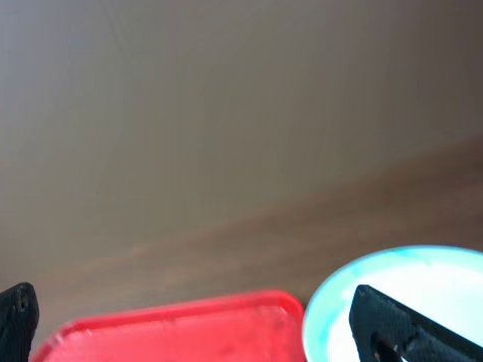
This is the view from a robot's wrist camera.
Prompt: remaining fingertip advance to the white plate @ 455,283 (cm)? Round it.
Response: 16 centimeters along the approach axis.

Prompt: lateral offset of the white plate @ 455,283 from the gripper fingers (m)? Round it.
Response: Approximately 0.24 meters right.

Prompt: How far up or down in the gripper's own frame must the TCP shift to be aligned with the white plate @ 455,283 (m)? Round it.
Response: It's 0.14 meters down.

